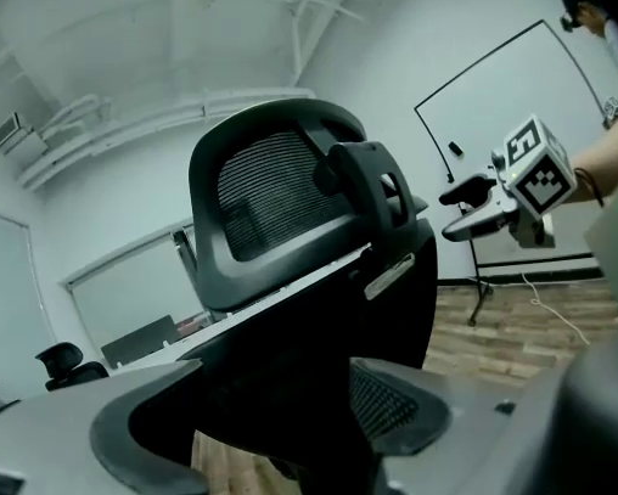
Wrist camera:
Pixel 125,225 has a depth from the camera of 4.2 feet.
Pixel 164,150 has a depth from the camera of 5.2 feet.
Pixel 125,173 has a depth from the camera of 4.4 feet.
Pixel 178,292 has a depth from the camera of 5.0 feet.
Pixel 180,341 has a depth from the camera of 4.1 feet.
